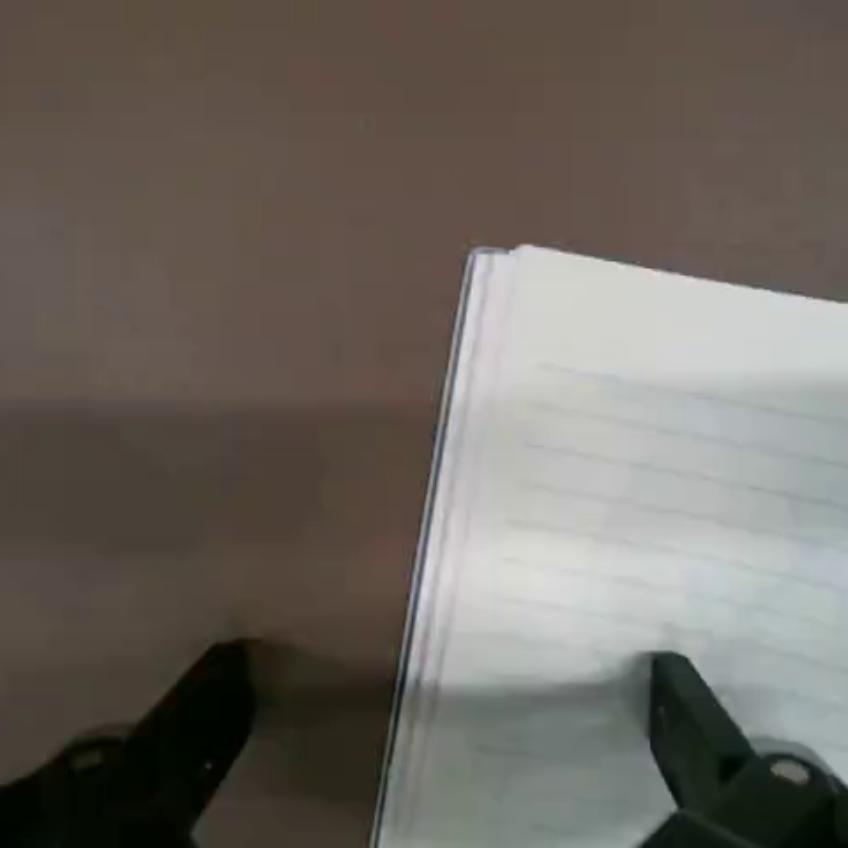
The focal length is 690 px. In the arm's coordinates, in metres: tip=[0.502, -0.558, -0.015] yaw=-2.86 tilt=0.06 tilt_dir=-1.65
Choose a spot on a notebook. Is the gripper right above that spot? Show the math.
Notebook: at (788, 490)
Spot straight below the gripper: (454, 656)
Gap right in the image ~ 0.067 m
Gap up in the image ~ 0.041 m
Image right, in the arm's axes = (cos(yaw), sin(yaw)) = (cos(-2.86), sin(-2.86)) = (-0.961, -0.278)
Image up, in the arm's axes = (-sin(yaw), cos(yaw)) = (0.278, -0.961)
Move = gap right * image right + gap up * image up = 0.067 * (-0.961, -0.278) + 0.041 * (0.278, -0.961) = (-0.053, -0.058) m
New position = tip + move = (0.502, -0.558) + (-0.053, -0.058) = (0.449, -0.616) m
Distance to move = sqrt((-0.053)**2 + (-0.058)**2) = 0.079 m
Lined up (within 0.02 m)? 0.079 >= 0.02, so no
